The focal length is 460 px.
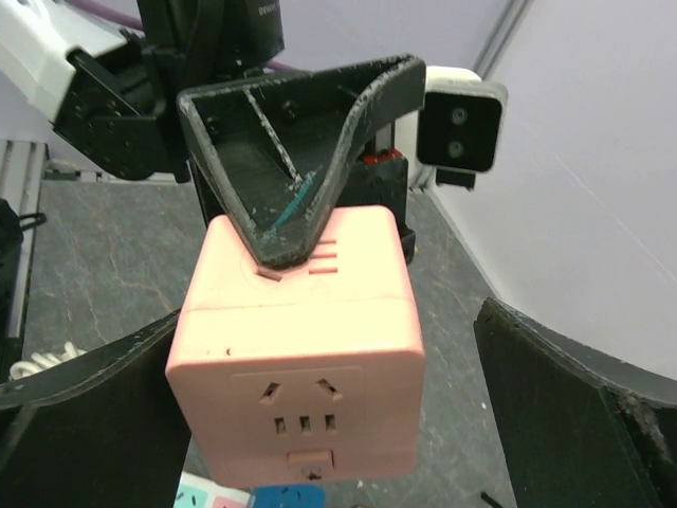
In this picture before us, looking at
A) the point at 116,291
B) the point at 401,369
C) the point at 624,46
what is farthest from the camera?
the point at 624,46

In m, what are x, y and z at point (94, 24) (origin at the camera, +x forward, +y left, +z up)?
(0.278, 0.147, 0.138)

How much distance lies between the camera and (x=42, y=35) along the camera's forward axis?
0.255 metres

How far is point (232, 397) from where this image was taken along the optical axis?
0.349 ft

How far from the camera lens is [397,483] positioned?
20.53 inches

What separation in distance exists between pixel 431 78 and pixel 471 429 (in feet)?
1.667

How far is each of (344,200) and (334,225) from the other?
8.3cm

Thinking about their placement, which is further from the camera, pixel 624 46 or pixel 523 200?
pixel 523 200

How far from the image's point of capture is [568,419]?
85 mm

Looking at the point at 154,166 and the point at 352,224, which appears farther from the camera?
the point at 154,166

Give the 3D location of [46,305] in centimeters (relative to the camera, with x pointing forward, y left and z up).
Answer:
(54.3, 34.4, -6.1)

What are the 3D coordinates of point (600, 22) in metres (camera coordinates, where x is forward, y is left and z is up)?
(0.653, -0.382, 0.337)

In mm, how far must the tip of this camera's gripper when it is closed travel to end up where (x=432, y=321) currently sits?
596

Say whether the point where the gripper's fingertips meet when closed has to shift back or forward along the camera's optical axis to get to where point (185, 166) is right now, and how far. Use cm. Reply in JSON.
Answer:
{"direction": "forward", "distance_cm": 13.4}

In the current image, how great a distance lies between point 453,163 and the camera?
0.245m

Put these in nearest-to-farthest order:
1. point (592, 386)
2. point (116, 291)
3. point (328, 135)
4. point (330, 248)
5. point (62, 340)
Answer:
point (592, 386) → point (330, 248) → point (328, 135) → point (62, 340) → point (116, 291)

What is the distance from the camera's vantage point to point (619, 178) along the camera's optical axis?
0.635m

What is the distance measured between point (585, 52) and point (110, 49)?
67.3 cm

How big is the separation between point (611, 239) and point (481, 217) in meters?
0.264

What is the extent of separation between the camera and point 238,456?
0.122 metres

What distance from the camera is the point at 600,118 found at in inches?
25.93

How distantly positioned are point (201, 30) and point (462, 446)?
55.2 cm

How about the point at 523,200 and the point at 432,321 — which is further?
the point at 523,200

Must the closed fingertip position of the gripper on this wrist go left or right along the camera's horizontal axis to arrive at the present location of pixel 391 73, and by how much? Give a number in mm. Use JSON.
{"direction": "right", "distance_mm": 19}

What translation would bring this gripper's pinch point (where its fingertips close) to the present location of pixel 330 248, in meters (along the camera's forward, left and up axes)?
(-0.021, 0.004, 0.019)

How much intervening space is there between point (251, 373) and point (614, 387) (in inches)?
2.80

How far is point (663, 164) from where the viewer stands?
22.92 inches
